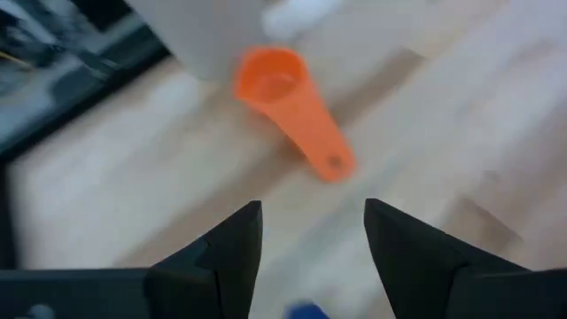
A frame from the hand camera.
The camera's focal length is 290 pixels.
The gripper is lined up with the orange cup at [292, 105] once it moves 0.006 m left and 0.021 m up.
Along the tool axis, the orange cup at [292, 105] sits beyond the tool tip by 0.124 m.
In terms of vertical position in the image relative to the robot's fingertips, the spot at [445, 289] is further down.
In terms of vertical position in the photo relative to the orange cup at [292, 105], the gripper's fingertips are further down.
